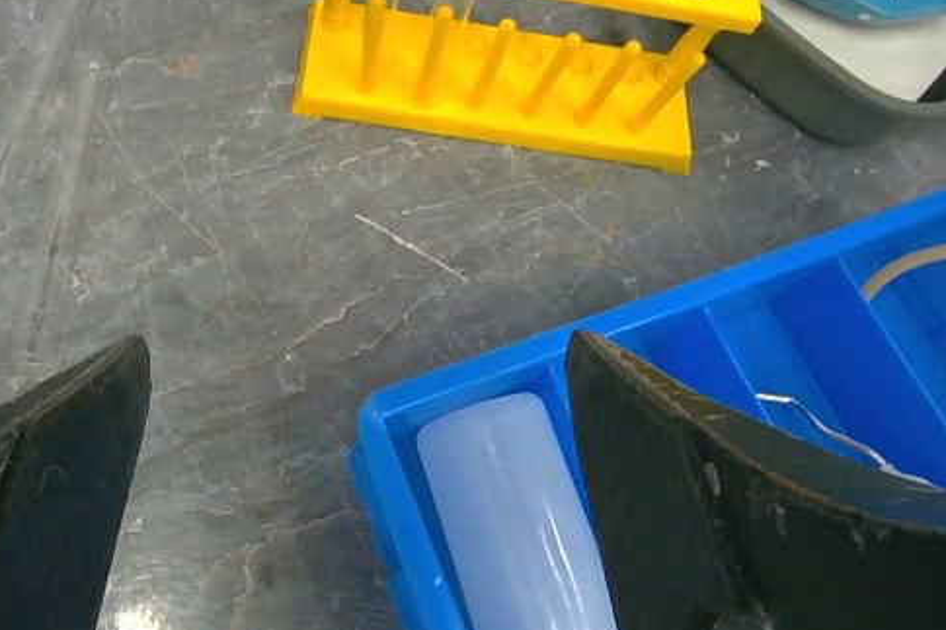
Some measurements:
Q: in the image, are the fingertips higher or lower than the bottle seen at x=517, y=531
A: higher
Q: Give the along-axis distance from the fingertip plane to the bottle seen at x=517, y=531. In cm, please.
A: 2.7cm
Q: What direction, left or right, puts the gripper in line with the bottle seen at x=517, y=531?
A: right
